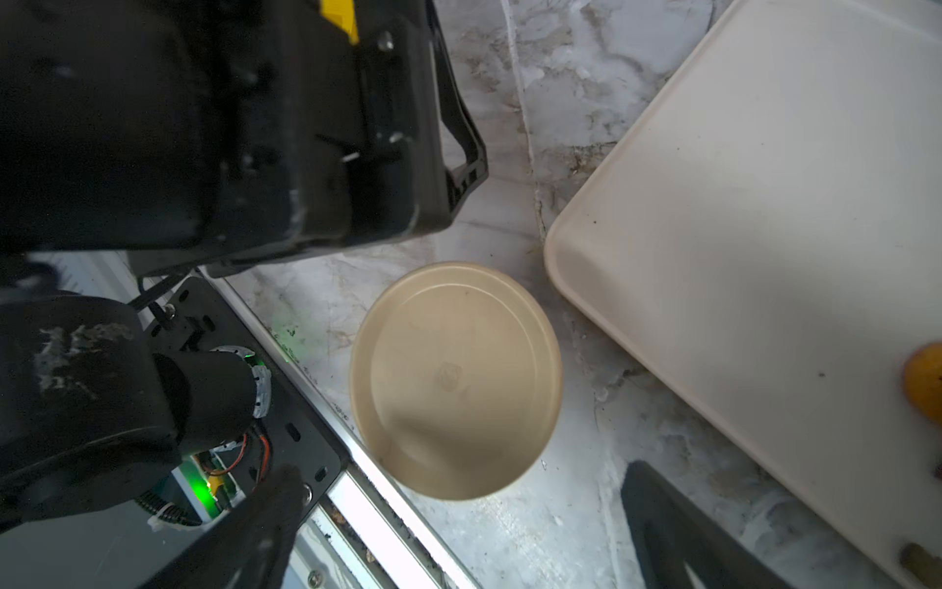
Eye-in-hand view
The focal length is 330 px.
Compute the x-y correction (tool frame, no approach) needed to point the gripper at the beige tray at (x=744, y=244). Shift it 17.4 centimetres right and 2.1 centimetres up.
Calculate the tool-frame translation, excluding approach, that aligns the gripper with the beige lid at (x=456, y=364). The move is 0.4 centimetres left and 1.1 centimetres up.
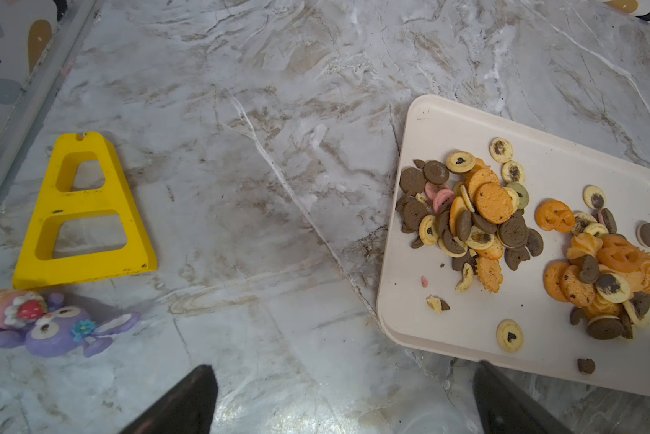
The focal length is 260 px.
Compute the x-y correction (tool frame, no approach) needed to point the gripper at the tray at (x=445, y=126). Shift it 12.2 centimetres right and 5.3 centimetres up.
